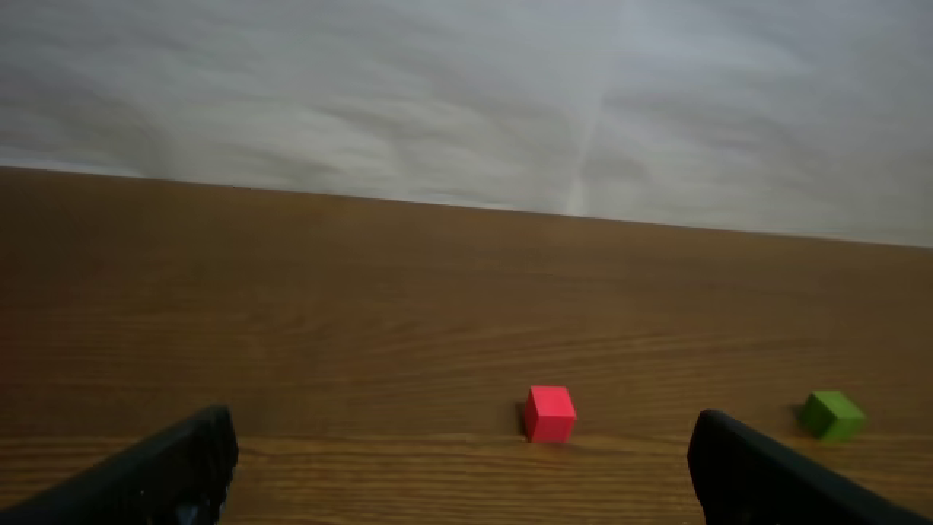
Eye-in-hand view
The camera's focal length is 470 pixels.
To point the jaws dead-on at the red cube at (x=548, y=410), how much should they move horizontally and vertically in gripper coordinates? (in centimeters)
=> right: 5.0 cm; down: 15.2 cm
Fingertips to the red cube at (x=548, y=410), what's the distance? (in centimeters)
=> 23.3 cm
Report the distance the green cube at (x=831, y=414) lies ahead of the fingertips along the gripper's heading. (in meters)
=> 0.213 m
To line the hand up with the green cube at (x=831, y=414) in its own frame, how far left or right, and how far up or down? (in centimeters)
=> right: 27.1 cm; down: 18.6 cm
